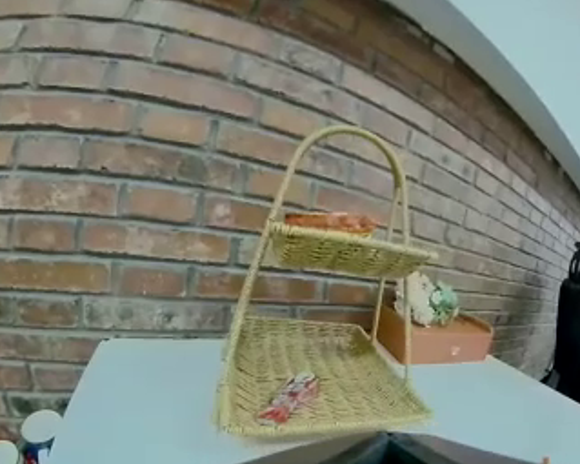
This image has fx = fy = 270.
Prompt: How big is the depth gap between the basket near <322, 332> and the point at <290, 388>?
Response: 17.1 cm, approximately.

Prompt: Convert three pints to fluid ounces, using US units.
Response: 48 fluid ounces

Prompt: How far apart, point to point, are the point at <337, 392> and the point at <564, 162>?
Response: Straight line: 112.6 cm.

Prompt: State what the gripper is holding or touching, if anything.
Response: The gripper doesn't appear to be holding or touching anything.

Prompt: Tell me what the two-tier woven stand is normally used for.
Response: Holding or displaying small items

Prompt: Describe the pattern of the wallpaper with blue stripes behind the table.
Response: It's a brick wall, not blue-striped wallpaper

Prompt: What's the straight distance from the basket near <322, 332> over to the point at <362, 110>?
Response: roughly 42.6 cm

